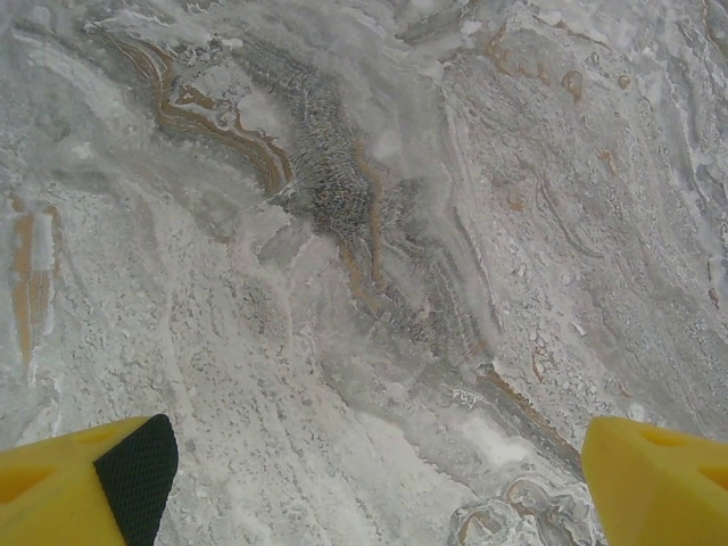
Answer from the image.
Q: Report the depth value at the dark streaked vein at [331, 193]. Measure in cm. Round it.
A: Approximately 18 centimetres
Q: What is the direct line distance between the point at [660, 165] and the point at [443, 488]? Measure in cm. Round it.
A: Approximately 20 centimetres
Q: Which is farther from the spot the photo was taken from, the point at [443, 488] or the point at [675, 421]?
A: The point at [675, 421]
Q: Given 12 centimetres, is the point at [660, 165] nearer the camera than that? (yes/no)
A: No
